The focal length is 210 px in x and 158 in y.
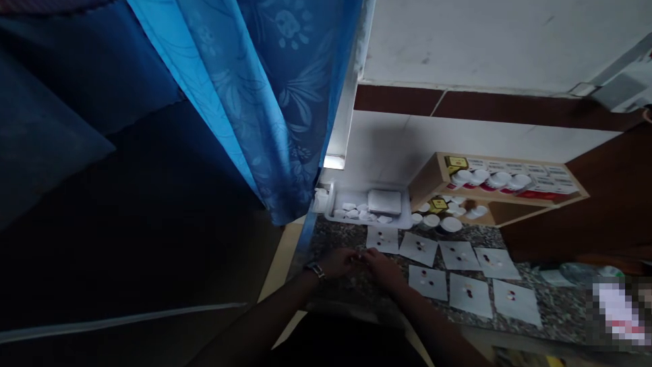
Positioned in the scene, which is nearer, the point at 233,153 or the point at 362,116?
the point at 362,116

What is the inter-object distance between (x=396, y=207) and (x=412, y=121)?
1.285ft

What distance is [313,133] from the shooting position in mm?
393

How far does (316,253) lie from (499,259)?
542 millimetres

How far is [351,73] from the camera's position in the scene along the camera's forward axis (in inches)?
16.81

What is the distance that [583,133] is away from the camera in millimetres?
419

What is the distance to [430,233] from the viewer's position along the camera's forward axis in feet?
2.323

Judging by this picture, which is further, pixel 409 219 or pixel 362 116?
pixel 409 219

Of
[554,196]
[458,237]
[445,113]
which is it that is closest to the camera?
[445,113]

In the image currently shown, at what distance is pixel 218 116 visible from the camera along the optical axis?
43.3 centimetres

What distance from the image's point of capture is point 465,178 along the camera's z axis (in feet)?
1.652

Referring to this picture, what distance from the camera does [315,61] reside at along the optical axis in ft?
0.788

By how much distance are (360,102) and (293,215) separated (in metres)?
0.721

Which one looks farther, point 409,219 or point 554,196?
point 409,219

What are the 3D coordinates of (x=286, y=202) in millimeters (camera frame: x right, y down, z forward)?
(-148, 95, 822)

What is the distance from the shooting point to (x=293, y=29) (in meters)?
0.198

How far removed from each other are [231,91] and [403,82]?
0.305 m

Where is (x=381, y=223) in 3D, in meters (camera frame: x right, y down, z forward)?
(0.180, 0.170, 0.716)

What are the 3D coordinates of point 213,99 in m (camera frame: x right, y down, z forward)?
(-0.218, -0.216, 0.391)

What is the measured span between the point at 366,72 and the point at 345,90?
12.3 centimetres

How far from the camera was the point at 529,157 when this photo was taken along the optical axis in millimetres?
512

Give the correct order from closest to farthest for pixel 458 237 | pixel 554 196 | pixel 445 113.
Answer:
pixel 445 113 → pixel 554 196 → pixel 458 237

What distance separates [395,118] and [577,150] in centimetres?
42.0
